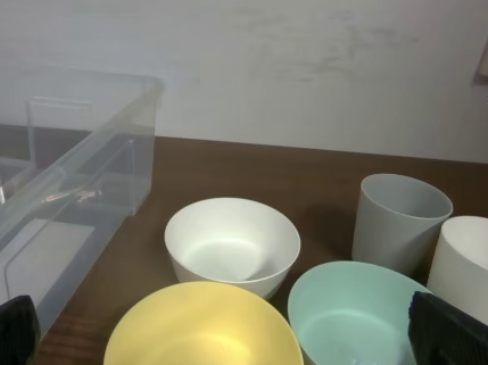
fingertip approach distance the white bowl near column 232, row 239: 249 millimetres.
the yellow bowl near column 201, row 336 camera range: 279 millimetres.
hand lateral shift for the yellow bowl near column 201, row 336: Left by 11 millimetres.
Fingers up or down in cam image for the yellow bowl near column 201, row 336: Down.
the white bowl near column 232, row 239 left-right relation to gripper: Right.
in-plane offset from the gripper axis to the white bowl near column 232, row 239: Right by 16 millimetres, then down by 142 millimetres.
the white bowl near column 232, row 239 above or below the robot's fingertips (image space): Above.
